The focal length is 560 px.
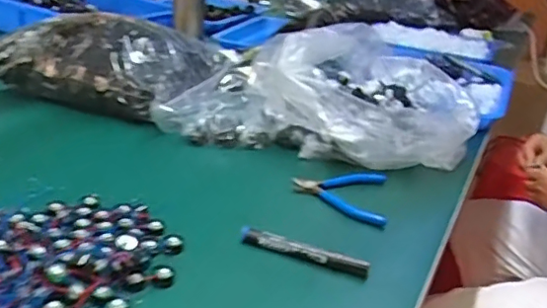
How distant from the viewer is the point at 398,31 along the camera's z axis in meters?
1.485

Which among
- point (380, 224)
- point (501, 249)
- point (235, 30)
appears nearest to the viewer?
point (380, 224)

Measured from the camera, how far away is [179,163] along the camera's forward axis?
796 millimetres

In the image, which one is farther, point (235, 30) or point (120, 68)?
point (235, 30)

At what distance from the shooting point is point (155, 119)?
0.775m

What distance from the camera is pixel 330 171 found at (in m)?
0.802

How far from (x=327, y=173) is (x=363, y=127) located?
10.4 cm

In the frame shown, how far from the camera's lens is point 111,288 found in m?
0.484

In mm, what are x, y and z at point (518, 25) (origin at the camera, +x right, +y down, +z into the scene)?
(825, -433, 1894)

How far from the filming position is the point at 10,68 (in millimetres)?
861

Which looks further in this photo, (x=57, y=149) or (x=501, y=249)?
(x=501, y=249)

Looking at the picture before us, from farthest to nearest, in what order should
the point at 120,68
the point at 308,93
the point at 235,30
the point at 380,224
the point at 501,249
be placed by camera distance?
the point at 235,30, the point at 501,249, the point at 120,68, the point at 308,93, the point at 380,224

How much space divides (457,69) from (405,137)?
0.576 meters

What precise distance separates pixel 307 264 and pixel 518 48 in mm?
1746

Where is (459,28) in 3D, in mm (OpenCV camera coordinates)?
(534, -361, 1616)

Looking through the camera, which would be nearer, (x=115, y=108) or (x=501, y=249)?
(x=115, y=108)

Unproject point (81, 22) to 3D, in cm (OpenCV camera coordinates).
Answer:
(-29.9, -20.5, 87.6)

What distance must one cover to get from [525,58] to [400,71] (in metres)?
1.295

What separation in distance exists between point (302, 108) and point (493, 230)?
0.676m

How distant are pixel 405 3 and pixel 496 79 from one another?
0.739 meters

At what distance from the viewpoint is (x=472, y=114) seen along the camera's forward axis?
2.732 ft

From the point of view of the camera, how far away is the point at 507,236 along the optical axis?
119.3cm

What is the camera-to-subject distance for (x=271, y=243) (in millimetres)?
568
